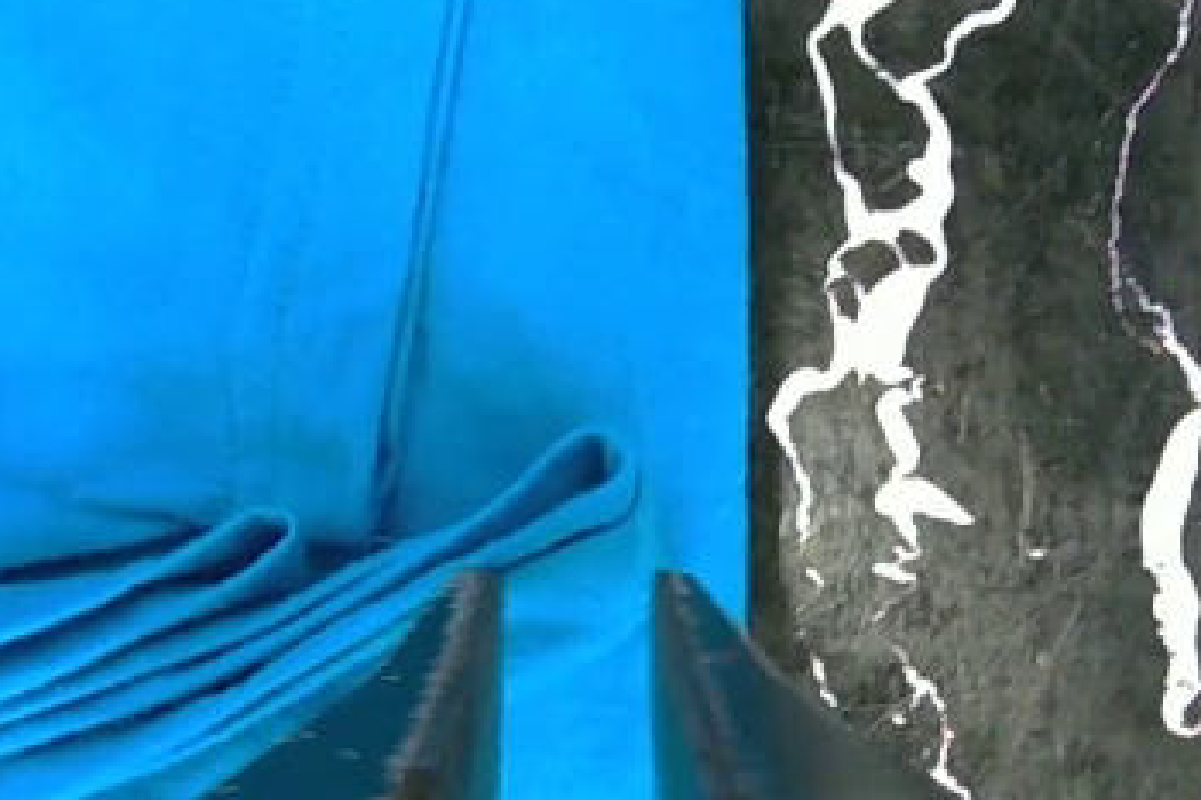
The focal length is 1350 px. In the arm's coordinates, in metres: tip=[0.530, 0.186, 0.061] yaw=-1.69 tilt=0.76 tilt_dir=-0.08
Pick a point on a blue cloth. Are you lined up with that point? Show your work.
Blue cloth: at (111, 73)
Where the gripper would land, going straight down: (581, 559)
Offset right in the picture ≈ -0.060 m
Offset up in the picture ≈ 0.062 m
Picture right, in the arm's axes = (cos(yaw), sin(yaw)) = (cos(-1.69), sin(-1.69)) = (-0.119, -0.993)
Picture up, in the arm's axes = (-sin(yaw), cos(yaw)) = (0.993, -0.119)
Move = offset right · picture right + offset up · picture up = -0.060 · (-0.119, -0.993) + 0.062 · (0.993, -0.119) = (0.069, 0.052) m
Goal = tip + move = (0.530, 0.186) + (0.069, 0.052) = (0.599, 0.238) m
Distance to move = √(0.069² + 0.052²) = 0.086 m
Lined up (within 0.02 m)? 0.086 ≥ 0.02, so no
